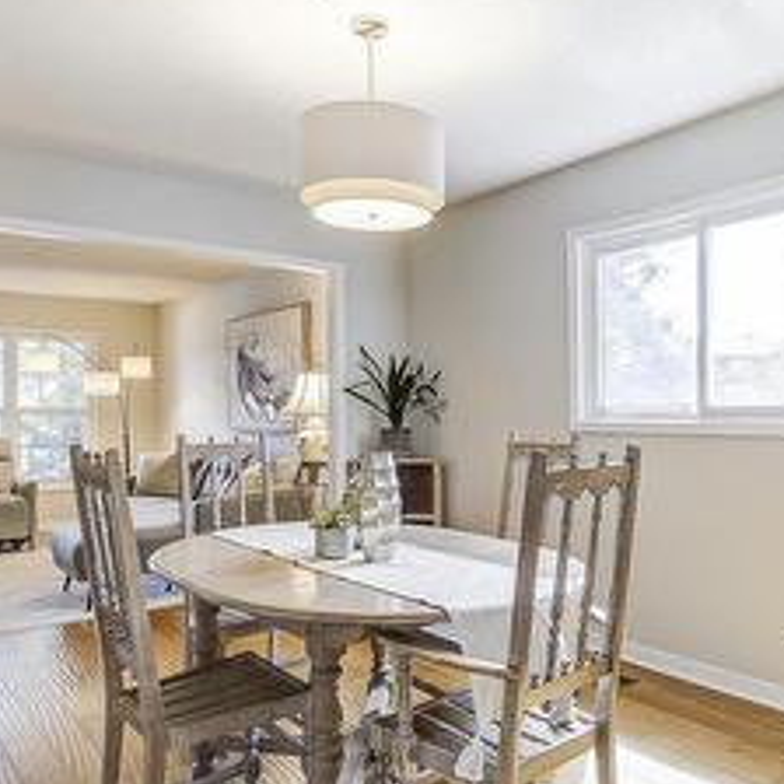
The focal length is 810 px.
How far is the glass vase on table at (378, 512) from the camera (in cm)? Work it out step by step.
Opposite edges: (380, 450), (380, 561)
Actual span ≈ 33.1 cm
Apparent span = 561 - 450 = 111 px
Distance from the camera = focal length × actual span / apparent span = 810 × 33.1 / 111 = 241.5 cm
